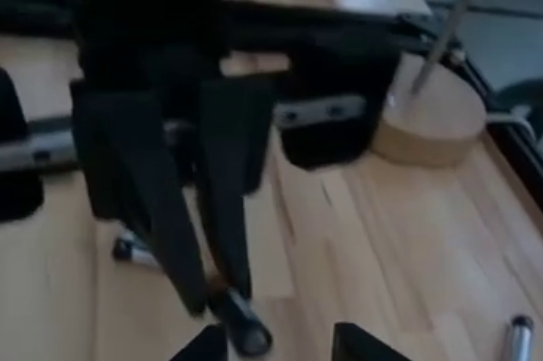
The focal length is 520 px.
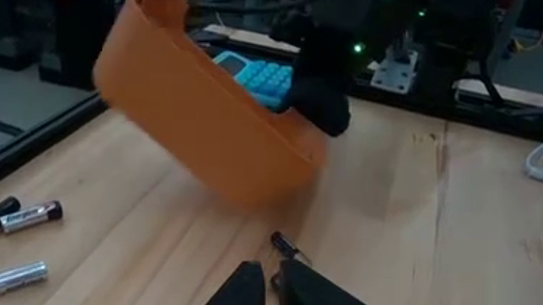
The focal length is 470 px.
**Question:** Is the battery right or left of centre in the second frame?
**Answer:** left

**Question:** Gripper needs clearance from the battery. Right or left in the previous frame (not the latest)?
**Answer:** left

